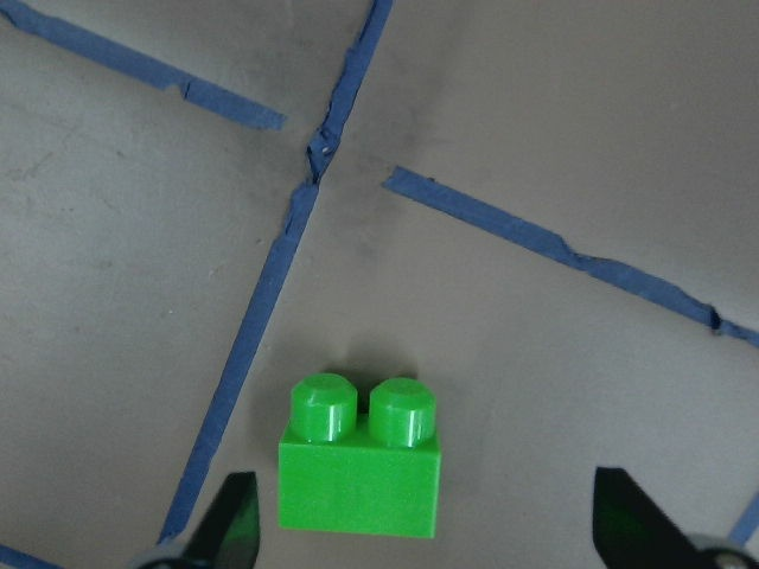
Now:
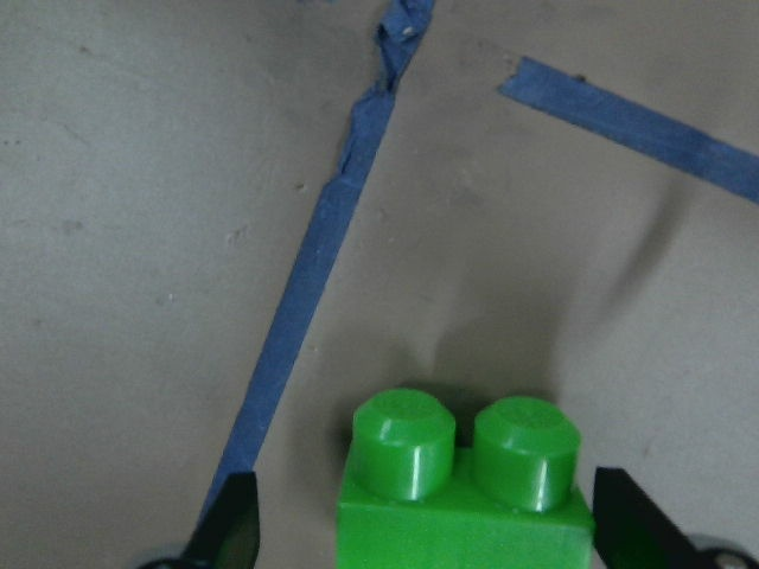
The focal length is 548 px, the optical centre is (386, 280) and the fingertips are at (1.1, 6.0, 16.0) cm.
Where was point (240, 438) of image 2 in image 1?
[216, 409]
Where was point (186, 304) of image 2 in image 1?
[181, 316]
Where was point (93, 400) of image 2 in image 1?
[112, 383]
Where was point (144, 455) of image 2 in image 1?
[147, 422]
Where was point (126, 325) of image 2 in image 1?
[139, 330]
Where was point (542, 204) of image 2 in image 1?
[411, 254]
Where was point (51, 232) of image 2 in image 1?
[91, 268]
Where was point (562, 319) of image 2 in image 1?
[426, 328]
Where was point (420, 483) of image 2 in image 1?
[334, 429]
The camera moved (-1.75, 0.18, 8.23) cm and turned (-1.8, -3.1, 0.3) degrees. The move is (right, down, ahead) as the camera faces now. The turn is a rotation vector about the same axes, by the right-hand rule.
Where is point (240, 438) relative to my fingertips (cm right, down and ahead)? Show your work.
Match in image 1: (216, 409)
Lens distortion: small
Without the rotation = (216, 409) rotated by (1.8, 3.1, -0.3) degrees = (250, 390)
Disparity in y = 390 - 438 = -48 px
Pixels from centre = 390 - 280 = 110 px
Depth = (focal length * move down - pixels from centre * move ahead) / disparity = (548 * 0.18 - 110 * 8.23) / (-48) = (98.64 - 905.3) / (-48) = -806.66 / (-48) = 16.8 cm
Right of the camera = (x - centre x) * depth / focal length = (240 - 386) * 16.8 / 548 = -4.5 cm
Down from the camera = (y - centre y) * depth / focal length = (438 - 280) * 16.8 / 548 = 4.8 cm
From the fingertips = (right, down, depth) - fingertips = (-4.5, 4.8, 16.8) - (1.1, 6.0, 16.0) = (-5.6, -1.2, 0.8) cm
Would the fingertips close on that exact spot? no
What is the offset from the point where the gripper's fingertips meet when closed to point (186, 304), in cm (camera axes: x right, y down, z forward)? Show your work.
Match in image 1: (181, 316)
Lens distortion: small
Without the rotation = (181, 316) rotated by (1.8, 3.1, -0.3) degrees = (215, 299)
Disparity in x = 215 - 186 = 29 px
Pixels from centre = 215 - 386 = -171 px
Depth = (focal length * move right - pixels from centre * move ahead) / disparity = (548 * (-1.75) - (-171) * 8.23) / 29 = (-959 - (-1407.33)) / 29 = 448.33 / 29 = 15.5 cm
Right of the camera = (x - centre x) * depth / focal length = (186 - 386) * 15.5 / 548 = -5.7 cm
Down from the camera = (y - centre y) * depth / focal length = (304 - 280) * 15.5 / 548 = 0.7 cm
From the fingertips = (right, down, depth) - fingertips = (-5.7, 0.7, 15.5) - (1.1, 6.0, 16.0) = (-6.8, -5.3, -0.5) cm
Would the fingertips close on that exact spot? no
